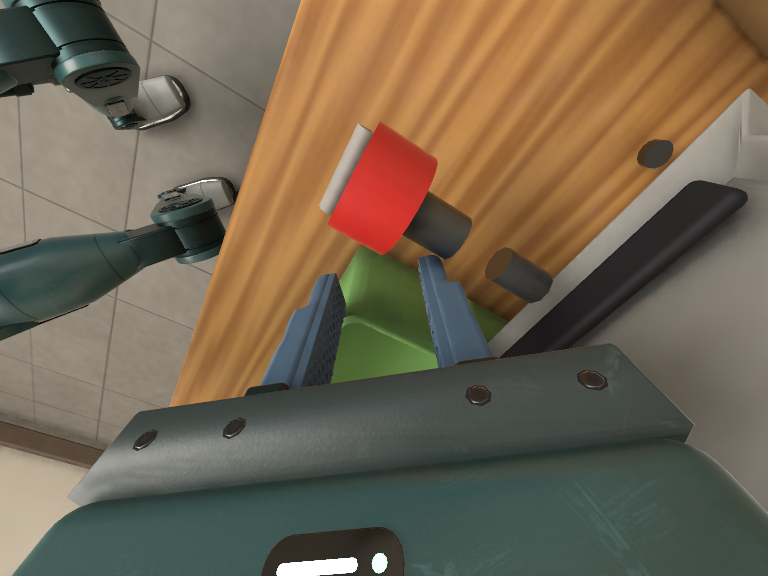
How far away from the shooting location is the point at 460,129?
0.20 meters

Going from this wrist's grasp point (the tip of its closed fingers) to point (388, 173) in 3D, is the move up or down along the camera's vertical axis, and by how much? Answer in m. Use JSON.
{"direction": "up", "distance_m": 0.036}

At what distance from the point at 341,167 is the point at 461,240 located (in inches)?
2.25

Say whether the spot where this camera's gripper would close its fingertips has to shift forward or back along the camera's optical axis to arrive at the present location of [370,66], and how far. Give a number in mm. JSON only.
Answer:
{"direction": "forward", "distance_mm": 29}

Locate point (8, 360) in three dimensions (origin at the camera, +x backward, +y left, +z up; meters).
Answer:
(-1.345, 1.698, -0.328)

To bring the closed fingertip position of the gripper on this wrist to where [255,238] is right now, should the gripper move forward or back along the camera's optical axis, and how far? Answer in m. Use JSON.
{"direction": "forward", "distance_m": 0.089}

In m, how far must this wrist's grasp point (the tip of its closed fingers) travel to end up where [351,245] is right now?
0.10

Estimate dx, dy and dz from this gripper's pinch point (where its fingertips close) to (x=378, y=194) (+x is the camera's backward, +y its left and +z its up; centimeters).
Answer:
(4.8, 0.0, 3.0)

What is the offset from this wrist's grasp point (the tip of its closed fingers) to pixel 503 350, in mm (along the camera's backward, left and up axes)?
(-34, -77, -42)

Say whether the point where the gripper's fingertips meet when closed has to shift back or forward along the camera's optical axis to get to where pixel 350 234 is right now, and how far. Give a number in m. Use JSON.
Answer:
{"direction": "back", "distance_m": 0.033}

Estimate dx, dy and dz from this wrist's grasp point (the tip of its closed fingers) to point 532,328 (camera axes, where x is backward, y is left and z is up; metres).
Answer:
(-0.004, -0.080, -0.025)

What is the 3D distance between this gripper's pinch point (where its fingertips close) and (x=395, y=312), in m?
0.03

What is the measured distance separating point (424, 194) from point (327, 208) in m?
0.04

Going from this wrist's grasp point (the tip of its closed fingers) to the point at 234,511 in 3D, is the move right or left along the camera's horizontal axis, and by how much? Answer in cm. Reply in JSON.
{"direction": "left", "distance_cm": 2.2}

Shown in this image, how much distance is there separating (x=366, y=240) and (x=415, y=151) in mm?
38

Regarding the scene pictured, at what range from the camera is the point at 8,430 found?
148.8 centimetres

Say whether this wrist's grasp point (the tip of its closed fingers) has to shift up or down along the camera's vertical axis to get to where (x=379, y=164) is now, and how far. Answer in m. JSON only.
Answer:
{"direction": "up", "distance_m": 0.039}

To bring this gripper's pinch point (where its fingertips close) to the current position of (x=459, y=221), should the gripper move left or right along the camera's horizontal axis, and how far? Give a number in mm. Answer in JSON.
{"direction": "right", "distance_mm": 33}

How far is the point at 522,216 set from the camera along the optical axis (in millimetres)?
228

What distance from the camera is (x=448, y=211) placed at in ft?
0.41
